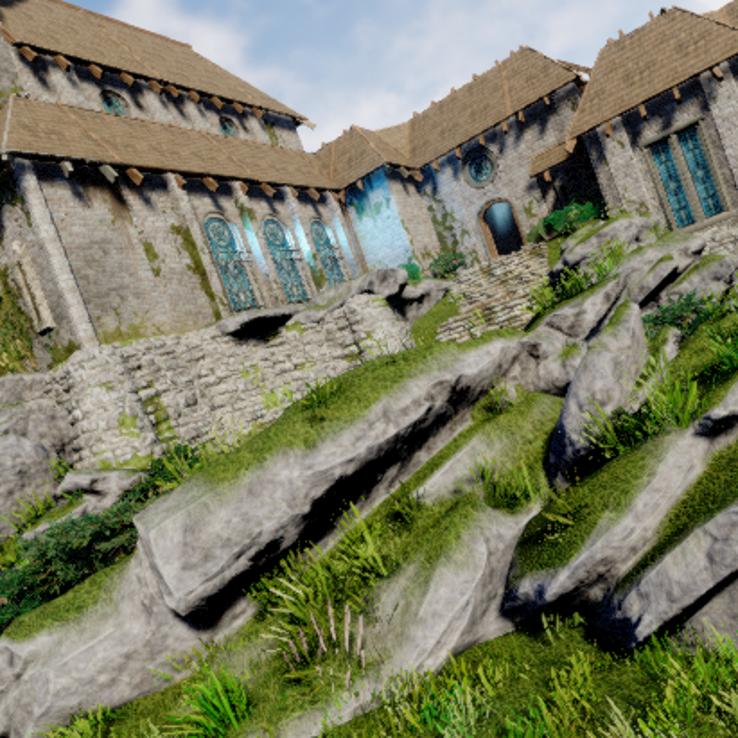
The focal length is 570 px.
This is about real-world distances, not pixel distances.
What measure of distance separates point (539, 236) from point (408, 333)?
8737 mm

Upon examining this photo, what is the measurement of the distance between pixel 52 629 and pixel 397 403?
5723 mm

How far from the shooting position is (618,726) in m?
4.68

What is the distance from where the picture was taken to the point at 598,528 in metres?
6.08

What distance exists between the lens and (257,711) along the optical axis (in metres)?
6.85

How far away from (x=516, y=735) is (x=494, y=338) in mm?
6369

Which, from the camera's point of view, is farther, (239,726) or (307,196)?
(307,196)

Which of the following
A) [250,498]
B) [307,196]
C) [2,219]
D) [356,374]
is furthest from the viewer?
[307,196]

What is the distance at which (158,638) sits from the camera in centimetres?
833

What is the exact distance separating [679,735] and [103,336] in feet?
56.8

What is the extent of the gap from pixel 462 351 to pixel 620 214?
13780mm

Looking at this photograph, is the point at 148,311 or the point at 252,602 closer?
the point at 252,602

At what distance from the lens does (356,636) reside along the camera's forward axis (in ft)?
23.8

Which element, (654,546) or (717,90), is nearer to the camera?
(654,546)

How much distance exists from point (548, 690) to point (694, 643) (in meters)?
1.58

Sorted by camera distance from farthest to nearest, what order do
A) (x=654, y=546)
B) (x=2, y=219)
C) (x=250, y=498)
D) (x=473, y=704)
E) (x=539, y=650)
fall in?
(x=2, y=219)
(x=250, y=498)
(x=539, y=650)
(x=473, y=704)
(x=654, y=546)

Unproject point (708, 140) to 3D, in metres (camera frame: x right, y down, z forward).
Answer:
(12.41, -8.34, 19.82)

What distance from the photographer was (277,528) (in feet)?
26.9

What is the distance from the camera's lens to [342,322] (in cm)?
2001

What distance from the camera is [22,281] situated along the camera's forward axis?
18.3 m

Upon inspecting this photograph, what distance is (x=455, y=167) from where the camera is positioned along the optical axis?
94.0 feet

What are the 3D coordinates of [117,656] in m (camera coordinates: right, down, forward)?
(-3.38, 3.91, 8.23)

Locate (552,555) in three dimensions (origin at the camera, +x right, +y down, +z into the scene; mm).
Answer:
(2138, 2165, 6482)
